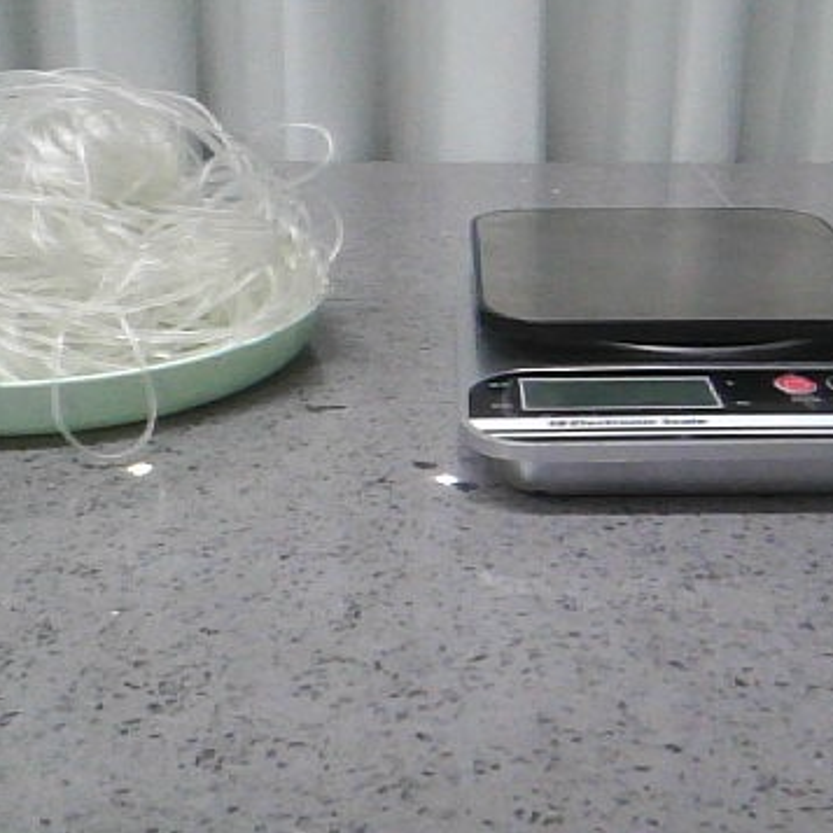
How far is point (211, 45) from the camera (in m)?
0.803
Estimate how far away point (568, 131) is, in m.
0.828
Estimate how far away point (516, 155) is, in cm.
76.3
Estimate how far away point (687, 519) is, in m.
0.299
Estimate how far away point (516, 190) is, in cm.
76.8
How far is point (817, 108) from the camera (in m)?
0.813
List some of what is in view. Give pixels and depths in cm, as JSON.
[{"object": "white translucent vermicelli bundle", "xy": [87, 234], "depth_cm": 35.3}, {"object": "white pleated curtain", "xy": [418, 33], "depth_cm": 80.6}, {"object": "pale green round plate", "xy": [8, 362], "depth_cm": 34.4}, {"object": "silver black kitchen scale", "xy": [645, 351], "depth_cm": 34.7}]
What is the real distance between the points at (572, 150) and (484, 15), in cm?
13.1
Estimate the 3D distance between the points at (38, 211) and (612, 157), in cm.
56.3
